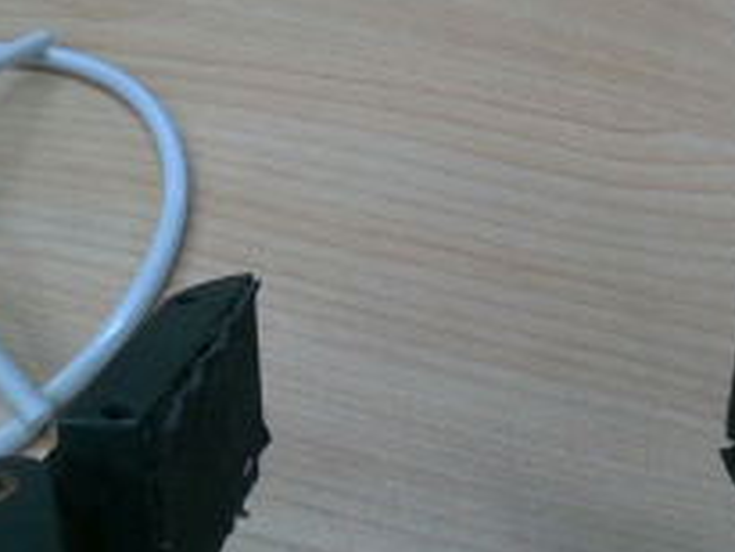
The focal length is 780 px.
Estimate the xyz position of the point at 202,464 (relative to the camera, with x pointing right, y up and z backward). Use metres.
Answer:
(-0.016, -0.019, -0.079)

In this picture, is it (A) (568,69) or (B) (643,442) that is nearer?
(B) (643,442)

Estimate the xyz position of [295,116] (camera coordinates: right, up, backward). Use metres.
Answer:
(-0.018, 0.041, -0.203)

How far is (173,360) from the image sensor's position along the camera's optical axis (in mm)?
77

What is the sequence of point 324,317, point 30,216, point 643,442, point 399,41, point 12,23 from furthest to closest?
point 12,23
point 399,41
point 30,216
point 324,317
point 643,442

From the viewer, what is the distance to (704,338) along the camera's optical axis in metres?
0.153

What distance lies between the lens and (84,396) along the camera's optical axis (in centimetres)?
7.2

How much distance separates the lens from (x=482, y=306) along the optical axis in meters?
0.163

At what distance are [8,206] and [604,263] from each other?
0.459 feet

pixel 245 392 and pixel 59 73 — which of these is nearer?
pixel 245 392

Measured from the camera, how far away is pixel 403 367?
0.513 feet

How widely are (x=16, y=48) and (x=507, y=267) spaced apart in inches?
5.56

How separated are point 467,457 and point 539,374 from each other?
0.074 feet

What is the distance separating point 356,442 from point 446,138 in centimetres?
8.3

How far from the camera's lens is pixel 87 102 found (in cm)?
21.2

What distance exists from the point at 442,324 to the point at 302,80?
8.6cm

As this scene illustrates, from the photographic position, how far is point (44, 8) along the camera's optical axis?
0.788ft

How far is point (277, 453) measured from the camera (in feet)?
0.485

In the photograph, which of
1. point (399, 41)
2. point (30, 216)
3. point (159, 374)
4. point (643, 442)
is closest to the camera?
point (159, 374)

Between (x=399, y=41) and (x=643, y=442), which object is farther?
(x=399, y=41)

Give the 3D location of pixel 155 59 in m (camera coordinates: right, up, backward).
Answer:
(-0.058, 0.060, -0.221)

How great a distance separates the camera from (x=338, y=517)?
14.0cm

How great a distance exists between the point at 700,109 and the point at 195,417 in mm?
162
